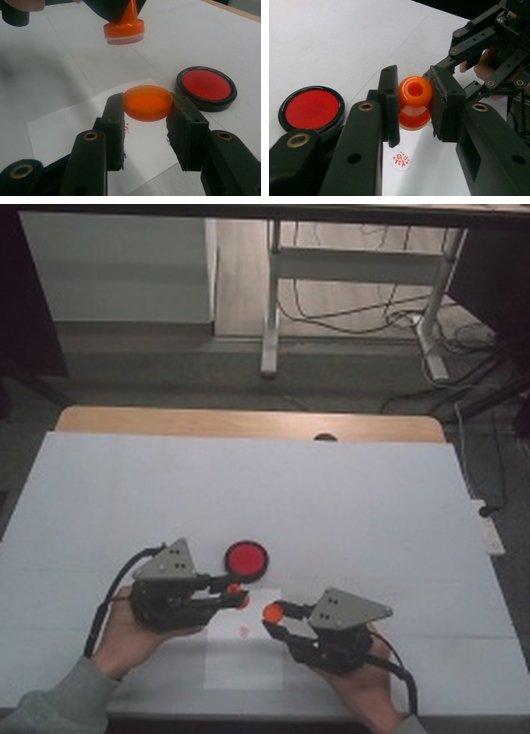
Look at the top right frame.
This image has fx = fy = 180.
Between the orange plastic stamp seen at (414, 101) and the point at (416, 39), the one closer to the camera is the orange plastic stamp seen at (414, 101).
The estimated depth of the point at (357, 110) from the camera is three inches.
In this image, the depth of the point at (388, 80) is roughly three inches.
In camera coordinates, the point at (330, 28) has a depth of thirteen inches.
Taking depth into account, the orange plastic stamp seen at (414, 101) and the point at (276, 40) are eleven inches apart.
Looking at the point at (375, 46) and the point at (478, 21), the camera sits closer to the point at (478, 21).
